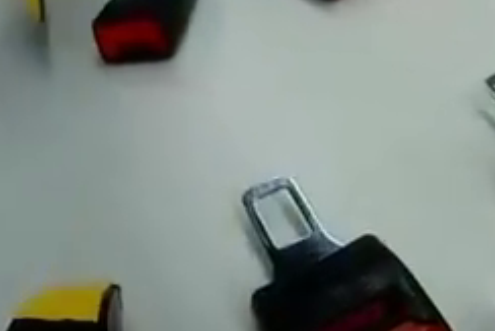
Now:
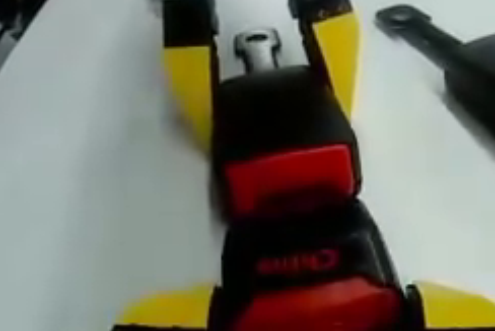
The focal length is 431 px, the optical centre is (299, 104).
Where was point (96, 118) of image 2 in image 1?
[32, 46]
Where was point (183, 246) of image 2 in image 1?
[112, 89]
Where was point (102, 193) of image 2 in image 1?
[51, 83]
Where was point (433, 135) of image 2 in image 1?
out of view
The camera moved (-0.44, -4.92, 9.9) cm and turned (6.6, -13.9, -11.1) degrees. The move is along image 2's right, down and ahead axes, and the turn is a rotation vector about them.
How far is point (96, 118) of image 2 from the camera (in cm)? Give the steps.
Same point in image 1: (32, 46)
Lens distortion: too large to triangulate
Estimated depth ~ 22.9 cm
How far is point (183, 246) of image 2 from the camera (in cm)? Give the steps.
Same point in image 1: (112, 89)
Lens distortion: too large to triangulate
Estimated depth ~ 15.1 cm
